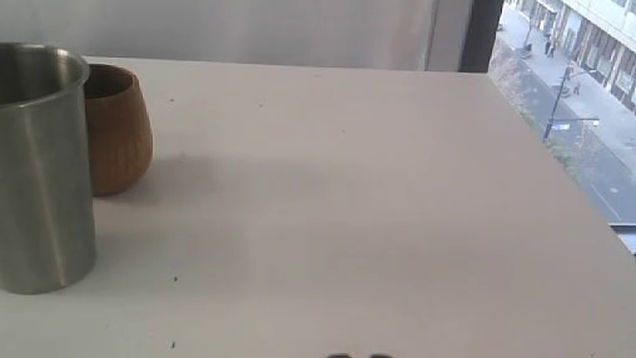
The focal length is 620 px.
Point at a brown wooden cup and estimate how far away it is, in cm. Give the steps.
Pixel: (118, 127)
Edge pixels: (114, 67), (124, 189)
Span in the image = sqrt((124 - 114)**2 + (189 - 67)**2) = 122 px
True span ~ 9.3 cm
Distance = focal length * true span / span in the image = 620 * 9.3 / 122 = 47.3 cm
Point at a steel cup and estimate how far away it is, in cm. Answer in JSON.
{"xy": [23, 164], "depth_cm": 33.2}
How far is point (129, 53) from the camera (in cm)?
79.2
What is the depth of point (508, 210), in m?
0.541
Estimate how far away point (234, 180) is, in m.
0.533
